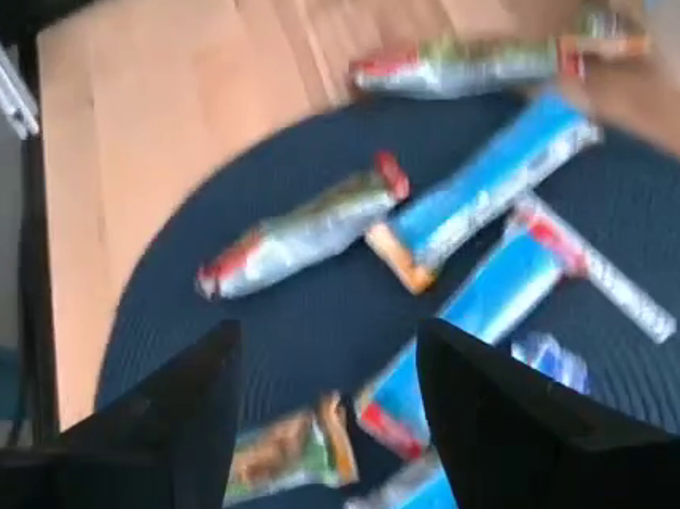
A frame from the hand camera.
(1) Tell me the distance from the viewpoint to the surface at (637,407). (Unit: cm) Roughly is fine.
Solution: 24 cm.
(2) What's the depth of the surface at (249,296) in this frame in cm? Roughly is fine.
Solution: 30 cm.
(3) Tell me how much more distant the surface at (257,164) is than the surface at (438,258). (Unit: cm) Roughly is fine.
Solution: 5 cm.
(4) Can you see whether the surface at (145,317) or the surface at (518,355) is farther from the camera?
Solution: The surface at (145,317).
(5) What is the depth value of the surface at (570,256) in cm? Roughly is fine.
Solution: 27 cm.
